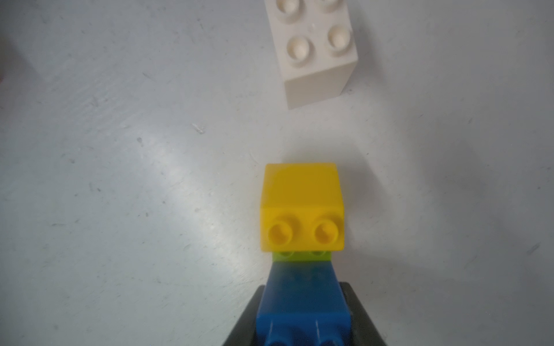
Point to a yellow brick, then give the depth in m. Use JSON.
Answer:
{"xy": [301, 207], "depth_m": 0.081}

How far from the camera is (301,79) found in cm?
8.2

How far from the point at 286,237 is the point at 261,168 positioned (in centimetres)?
4.4

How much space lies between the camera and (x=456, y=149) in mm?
114

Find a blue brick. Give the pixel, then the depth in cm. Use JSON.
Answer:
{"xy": [302, 302], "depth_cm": 7.0}

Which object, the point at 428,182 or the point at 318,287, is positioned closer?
the point at 318,287

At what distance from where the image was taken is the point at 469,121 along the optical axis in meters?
0.11

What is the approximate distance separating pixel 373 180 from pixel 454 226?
57 mm

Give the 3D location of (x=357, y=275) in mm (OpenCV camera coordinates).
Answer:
(47, 57, 120)

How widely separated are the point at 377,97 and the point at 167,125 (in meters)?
0.12

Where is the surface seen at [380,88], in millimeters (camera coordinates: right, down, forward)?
(56, -47, 111)

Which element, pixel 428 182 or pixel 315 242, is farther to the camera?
pixel 428 182

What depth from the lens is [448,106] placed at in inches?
4.41

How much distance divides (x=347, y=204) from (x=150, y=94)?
0.13 metres

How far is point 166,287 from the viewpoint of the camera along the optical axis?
0.12 metres

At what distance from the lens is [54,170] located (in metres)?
0.11

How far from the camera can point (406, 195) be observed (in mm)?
116

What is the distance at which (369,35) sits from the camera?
0.11 m
